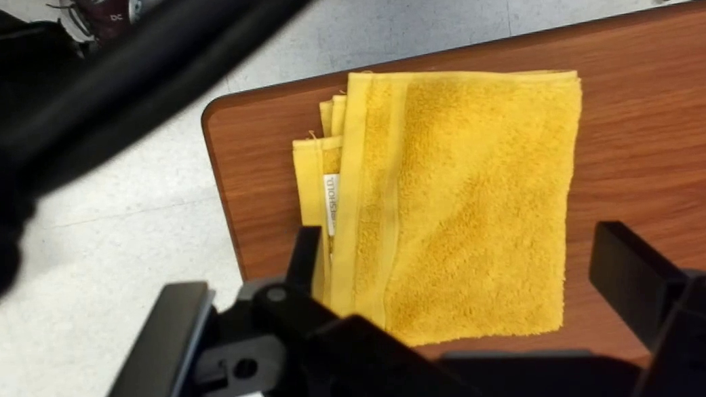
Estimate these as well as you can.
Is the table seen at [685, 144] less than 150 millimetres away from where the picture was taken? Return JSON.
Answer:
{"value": false}
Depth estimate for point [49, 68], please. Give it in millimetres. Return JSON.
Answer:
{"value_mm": 899}
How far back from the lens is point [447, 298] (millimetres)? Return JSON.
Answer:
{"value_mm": 312}
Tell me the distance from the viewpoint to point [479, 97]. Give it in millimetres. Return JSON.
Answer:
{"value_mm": 283}
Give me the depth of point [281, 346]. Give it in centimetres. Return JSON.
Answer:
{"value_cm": 11}
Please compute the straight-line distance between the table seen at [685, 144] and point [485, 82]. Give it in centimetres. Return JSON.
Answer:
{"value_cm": 15}
